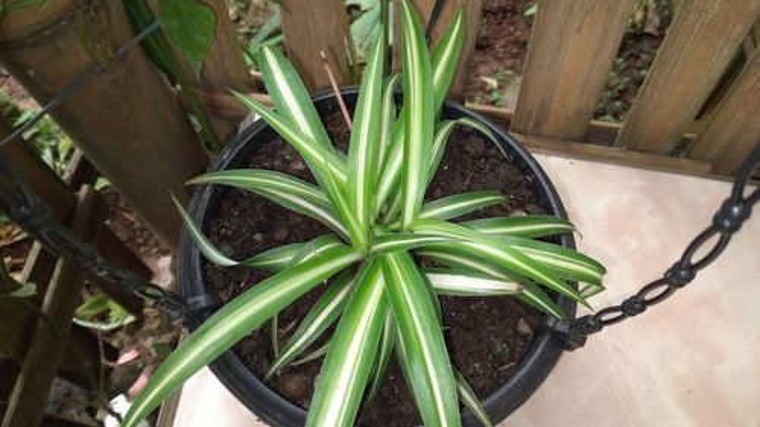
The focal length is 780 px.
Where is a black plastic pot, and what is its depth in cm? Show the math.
Location: (280, 404)
Opposite edges: (180, 265), (575, 307)
Apparent size = √((575 - 180)² + (307 - 265)²) = 397 px
Real size ≈ 24.4 cm
Distance from the camera = focal length · real size / apparent size = 780 · 24.4 / 397 = 47.9 cm
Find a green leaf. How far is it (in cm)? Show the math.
Location: (367, 137)
Opposite edges: (362, 228), (380, 29)
Apparent size = √((380 - 362)² + (228 - 29)²) = 200 px
Real size ≈ 11.6 cm
Distance from the camera = focal length · real size / apparent size = 780 · 11.6 / 200 = 45.2 cm
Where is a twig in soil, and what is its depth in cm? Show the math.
Location: (336, 88)
Opposite edges: (321, 50), (350, 129)
Apparent size = √((350 - 321)² + (129 - 50)²) = 84 px
Real size ≈ 5.5 cm
Distance from the camera = focal length · real size / apparent size = 780 · 5.5 / 84 = 51.1 cm
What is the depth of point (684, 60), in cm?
58.4
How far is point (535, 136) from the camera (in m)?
0.702
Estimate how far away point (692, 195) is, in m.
0.668
